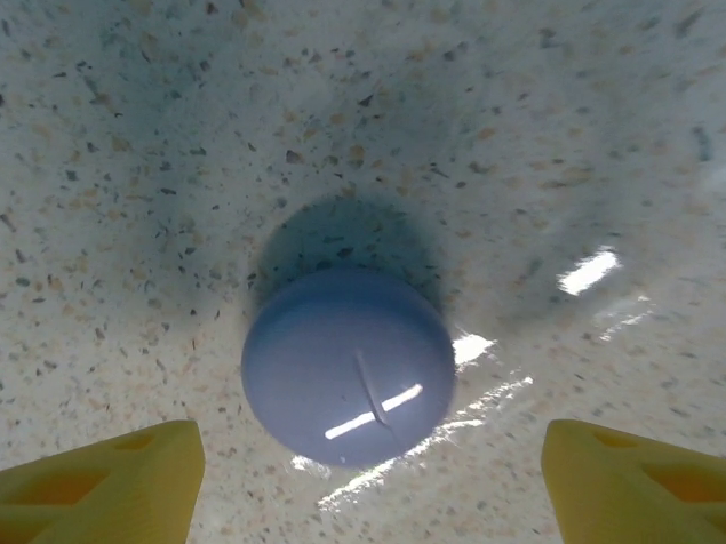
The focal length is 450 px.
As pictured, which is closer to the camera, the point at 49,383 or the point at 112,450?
the point at 112,450

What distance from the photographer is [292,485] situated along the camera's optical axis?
132 millimetres

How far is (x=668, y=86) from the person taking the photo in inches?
3.53

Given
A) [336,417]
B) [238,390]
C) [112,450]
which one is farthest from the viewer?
[238,390]

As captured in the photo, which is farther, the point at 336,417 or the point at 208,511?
the point at 208,511

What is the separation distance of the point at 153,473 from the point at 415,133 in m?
0.081

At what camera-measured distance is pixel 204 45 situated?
0.300 ft

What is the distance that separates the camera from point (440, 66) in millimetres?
91

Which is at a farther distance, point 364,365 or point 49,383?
point 49,383

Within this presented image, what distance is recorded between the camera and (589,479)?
0.075m

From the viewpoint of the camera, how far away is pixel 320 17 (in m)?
0.089

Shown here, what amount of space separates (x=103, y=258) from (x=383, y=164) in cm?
7.2

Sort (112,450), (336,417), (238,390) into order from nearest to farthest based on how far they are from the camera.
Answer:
1. (112,450)
2. (336,417)
3. (238,390)

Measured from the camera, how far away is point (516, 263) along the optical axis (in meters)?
0.104

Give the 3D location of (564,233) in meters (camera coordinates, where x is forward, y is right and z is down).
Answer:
(0.101, 0.046, -0.009)

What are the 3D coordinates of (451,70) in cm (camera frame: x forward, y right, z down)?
(9.1, 1.8, -4.1)

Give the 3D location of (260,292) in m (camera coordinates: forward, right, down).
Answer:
(0.110, -0.025, 0.005)

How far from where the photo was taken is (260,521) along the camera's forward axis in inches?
5.44

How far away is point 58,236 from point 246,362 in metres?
0.056

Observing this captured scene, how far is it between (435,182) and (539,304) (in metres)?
0.040

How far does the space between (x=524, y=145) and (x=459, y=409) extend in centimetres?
6.9

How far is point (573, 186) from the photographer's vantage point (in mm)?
98

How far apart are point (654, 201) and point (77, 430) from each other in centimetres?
16.3
